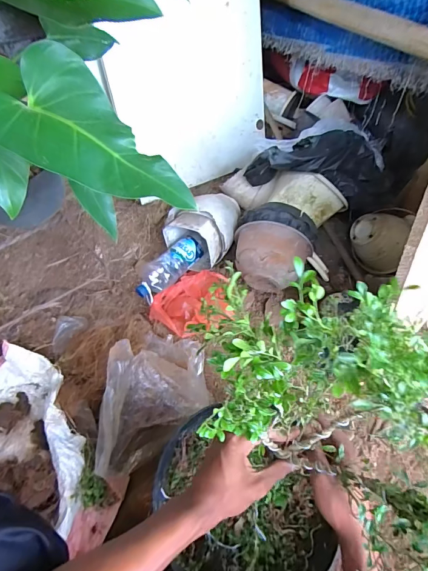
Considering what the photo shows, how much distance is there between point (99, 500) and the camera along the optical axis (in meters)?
0.667

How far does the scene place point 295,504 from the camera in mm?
553

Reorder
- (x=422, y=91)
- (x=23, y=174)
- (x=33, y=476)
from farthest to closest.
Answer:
(x=422, y=91) > (x=33, y=476) > (x=23, y=174)

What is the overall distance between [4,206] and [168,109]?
861mm

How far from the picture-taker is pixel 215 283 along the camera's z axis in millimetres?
1000

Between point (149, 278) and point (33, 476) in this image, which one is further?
point (149, 278)

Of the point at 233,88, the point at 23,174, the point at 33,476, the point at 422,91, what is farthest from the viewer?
the point at 233,88

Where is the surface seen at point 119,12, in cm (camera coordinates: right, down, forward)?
(-11.8, -34.1, 44.4)

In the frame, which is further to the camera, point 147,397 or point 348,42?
point 348,42

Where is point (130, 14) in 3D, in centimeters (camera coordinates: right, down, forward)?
(-10.6, -34.4, 45.2)

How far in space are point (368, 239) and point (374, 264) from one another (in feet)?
0.266

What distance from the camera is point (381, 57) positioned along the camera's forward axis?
1.058 meters

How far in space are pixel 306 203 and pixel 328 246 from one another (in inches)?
7.56

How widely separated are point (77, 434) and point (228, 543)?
0.361m

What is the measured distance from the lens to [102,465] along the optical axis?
0.624m

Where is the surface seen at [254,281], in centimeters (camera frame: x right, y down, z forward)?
(11.3, -1.1, 99.8)

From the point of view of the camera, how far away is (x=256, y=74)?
123.5 cm

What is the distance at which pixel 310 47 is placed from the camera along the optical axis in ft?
3.992

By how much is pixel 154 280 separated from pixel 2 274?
46.2cm

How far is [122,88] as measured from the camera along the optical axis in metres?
1.019

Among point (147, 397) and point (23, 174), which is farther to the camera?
point (147, 397)

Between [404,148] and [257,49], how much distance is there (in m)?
0.621

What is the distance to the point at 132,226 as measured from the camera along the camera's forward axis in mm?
1162
